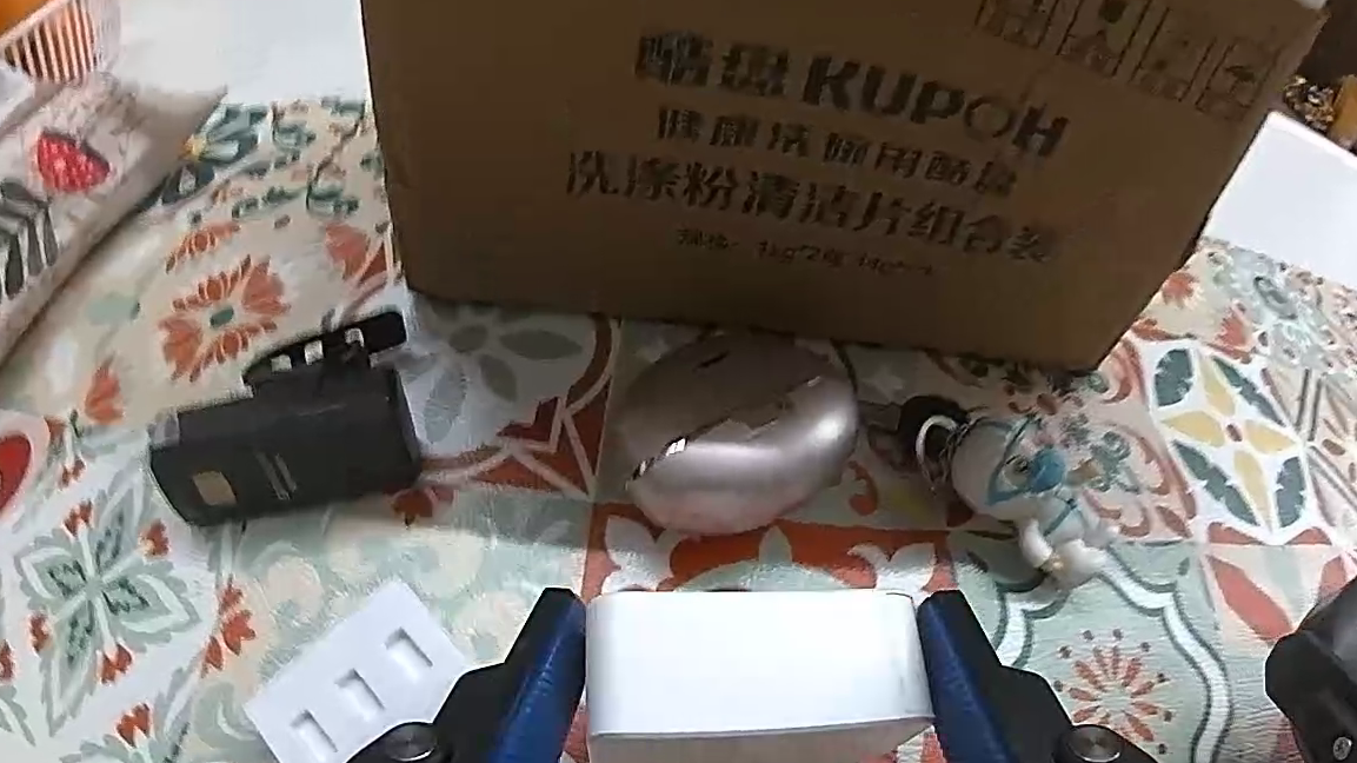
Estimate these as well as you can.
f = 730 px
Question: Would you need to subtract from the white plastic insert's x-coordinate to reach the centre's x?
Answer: no

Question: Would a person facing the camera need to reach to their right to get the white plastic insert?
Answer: yes

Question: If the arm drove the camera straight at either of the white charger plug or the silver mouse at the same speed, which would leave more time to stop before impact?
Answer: the silver mouse

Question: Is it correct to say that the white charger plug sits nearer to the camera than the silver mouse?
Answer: yes

